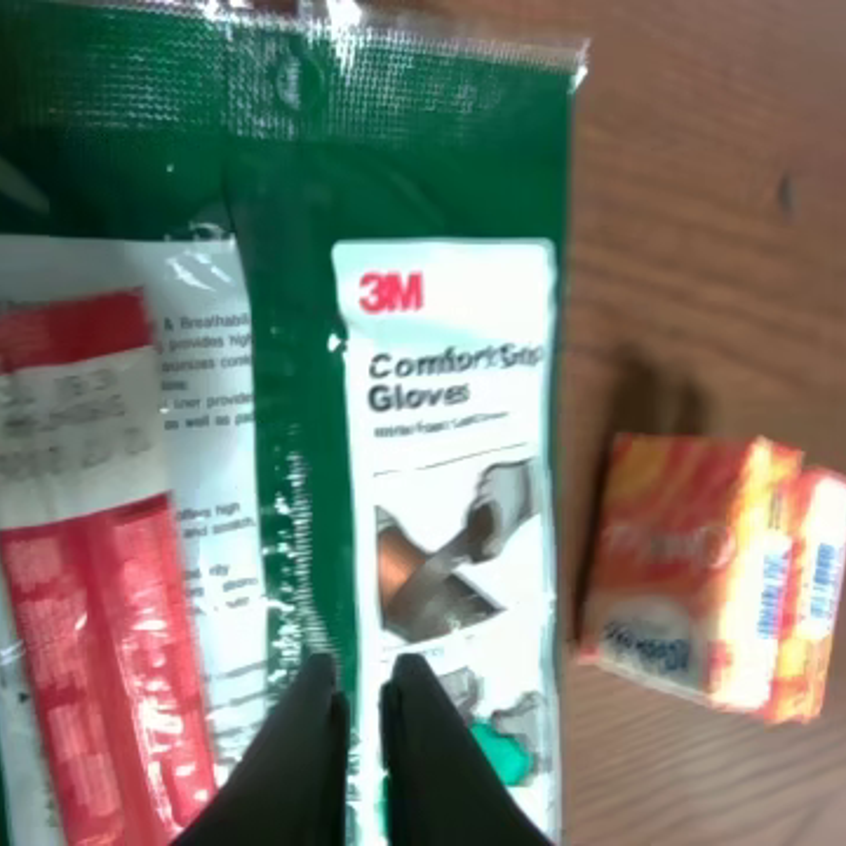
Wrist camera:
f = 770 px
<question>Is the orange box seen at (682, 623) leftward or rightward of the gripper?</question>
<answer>right</answer>
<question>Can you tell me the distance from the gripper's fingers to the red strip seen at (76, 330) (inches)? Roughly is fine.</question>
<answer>3in</answer>
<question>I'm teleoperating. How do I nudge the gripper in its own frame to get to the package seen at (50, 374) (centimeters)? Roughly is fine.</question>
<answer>5cm left / 3cm up / 4cm forward</answer>
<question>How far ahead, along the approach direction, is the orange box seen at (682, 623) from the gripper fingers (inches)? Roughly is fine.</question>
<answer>4in</answer>
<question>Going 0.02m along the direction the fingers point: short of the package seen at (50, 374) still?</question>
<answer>yes</answer>
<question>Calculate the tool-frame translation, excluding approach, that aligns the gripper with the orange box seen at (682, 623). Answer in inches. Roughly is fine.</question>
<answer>4in right / 3in down</answer>
